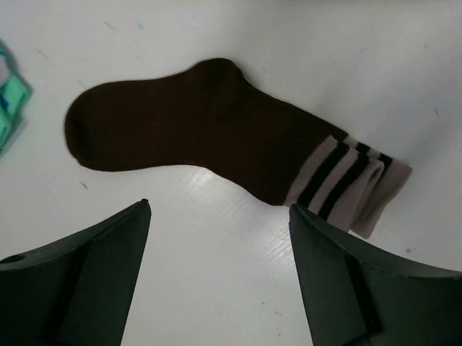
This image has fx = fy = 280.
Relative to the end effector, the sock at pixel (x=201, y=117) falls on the left.
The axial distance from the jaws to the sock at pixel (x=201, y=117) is 12 cm.
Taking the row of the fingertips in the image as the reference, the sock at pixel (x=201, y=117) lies above it.
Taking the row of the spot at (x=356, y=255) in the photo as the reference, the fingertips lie above it.
